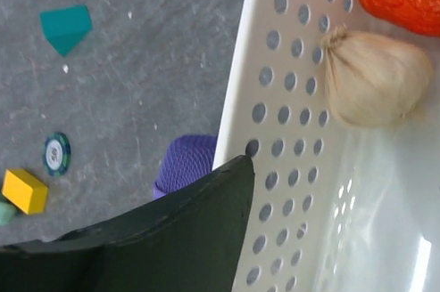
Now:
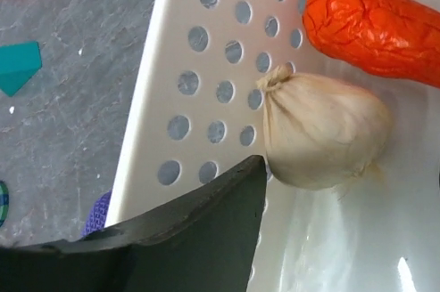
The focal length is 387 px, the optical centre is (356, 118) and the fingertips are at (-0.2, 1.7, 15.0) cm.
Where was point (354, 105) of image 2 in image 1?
[404, 56]
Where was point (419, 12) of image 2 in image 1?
out of view
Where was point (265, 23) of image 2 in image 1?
out of view
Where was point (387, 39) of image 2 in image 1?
[435, 2]
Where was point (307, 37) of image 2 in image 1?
[359, 1]
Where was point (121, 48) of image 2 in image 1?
[171, 11]
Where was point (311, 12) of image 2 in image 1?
out of view
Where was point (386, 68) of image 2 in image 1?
[431, 27]
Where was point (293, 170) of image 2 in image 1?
[353, 111]
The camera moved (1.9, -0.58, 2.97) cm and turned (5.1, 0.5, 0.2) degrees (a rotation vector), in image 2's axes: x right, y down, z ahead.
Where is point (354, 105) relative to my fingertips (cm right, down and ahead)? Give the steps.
Match in image 1: (404, 56)
Lens distortion: small
With the camera's turn undone = (404, 56) rotated by (-5.1, -0.5, -0.2) degrees = (400, 91)
Parallax in x = 400 − 354 = 46 px
Pixels from centre = 400 − 356 = 44 px
Depth = (focal length × move right − pixels from centre × move ahead) ÷ parallax = (387 × 1.9 − 44 × 2.97) ÷ 46 = (735.3 − 130.68) ÷ 46 = 604.62 ÷ 46 = 13.1 cm
Right of the camera = (x − centre x) × depth ÷ focal length = (354 − 356) × 13.1 ÷ 387 = -0.1 cm
Down from the camera = (y − centre y) × depth ÷ focal length = (105 − 118) × 13.1 ÷ 387 = -0.4 cm
Offset = (right, down, depth) − fingertips = (-0.1, -0.4, 13.1) − (-0.2, 1.7, 15.0) = (0.1, -2.1, -1.9) cm
Between the fingers? no
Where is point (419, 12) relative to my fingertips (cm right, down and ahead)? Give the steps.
Match in image 1: out of view, so can't triangulate
Depth by eye ≈ 13.6 cm
Right of the camera = (x − centre x) × depth ÷ focal length = (419 − 356) × 13.6 ÷ 387 = 2.2 cm
Down from the camera = (y − centre y) × depth ÷ focal length = (12 − 118) × 13.6 ÷ 387 = -3.7 cm
Offset = (right, down, depth) − fingertips = (2.2, -3.7, 13.6) − (-0.2, 1.7, 15.0) = (2.4, -5.4, -1.4) cm
Between the fingers? no
